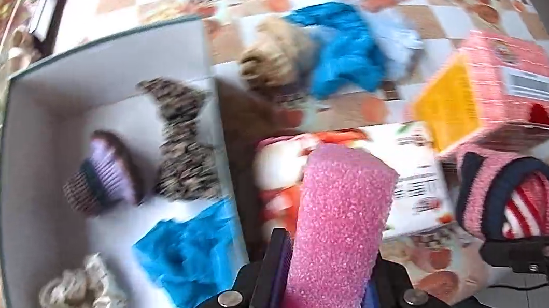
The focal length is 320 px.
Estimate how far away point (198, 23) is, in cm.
22.8
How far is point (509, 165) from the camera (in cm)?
14.0
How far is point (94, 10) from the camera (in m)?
0.31
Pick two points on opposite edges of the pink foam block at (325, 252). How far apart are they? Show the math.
True size ≈ 2.3 cm
Opposite edges: (293, 245), (373, 263)
Apparent size = √((373 − 293)² + (263 − 245)²) = 82 px
